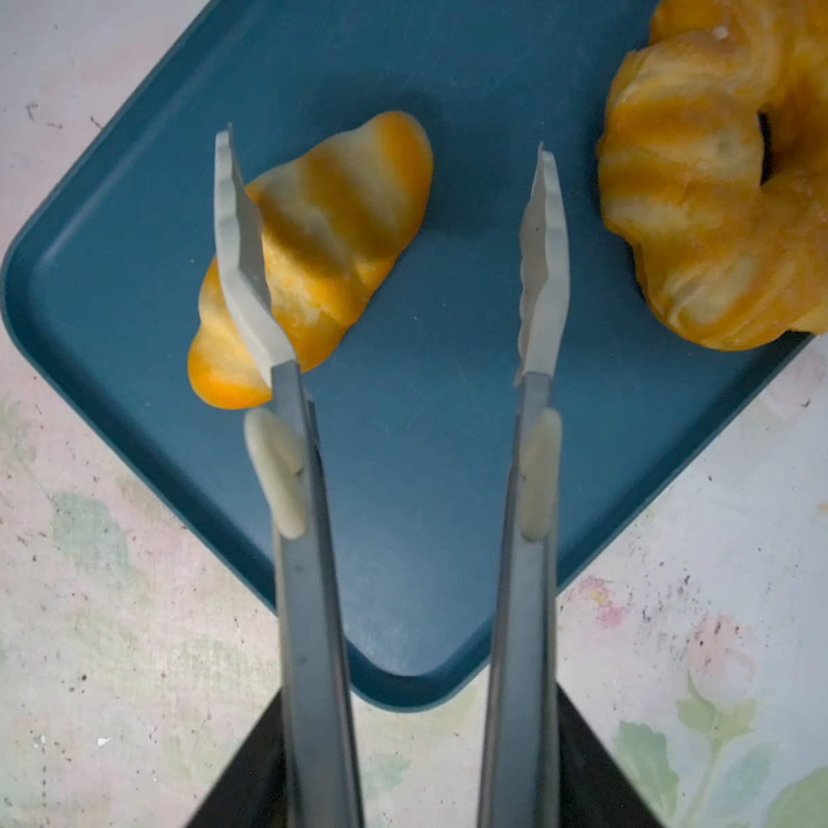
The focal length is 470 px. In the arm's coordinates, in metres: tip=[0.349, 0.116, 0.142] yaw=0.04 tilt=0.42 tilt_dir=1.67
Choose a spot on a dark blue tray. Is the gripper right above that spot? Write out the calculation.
Dark blue tray: at (499, 73)
Spot straight below the gripper: (414, 536)
Gap right in the picture ~ 0.038 m
Gap up in the picture ~ 0.189 m
Picture right, in the arm's axes = (cos(yaw), sin(yaw)) = (cos(0.04), sin(0.04)) = (0.999, 0.040)
Picture up, in the arm's axes = (-sin(yaw), cos(yaw)) = (-0.040, 0.999)
Move = gap right * picture right + gap up * picture up = 0.038 * (0.999, 0.040) + 0.189 * (-0.040, 0.999) = (0.030, 0.190) m
New position = tip + move = (0.349, 0.116) + (0.030, 0.190) = (0.379, 0.306) m
Distance to move = sqrt(0.030**2 + 0.190**2) = 0.192 m
Lined up (within 0.02 m)? 0.192 >= 0.02, so no
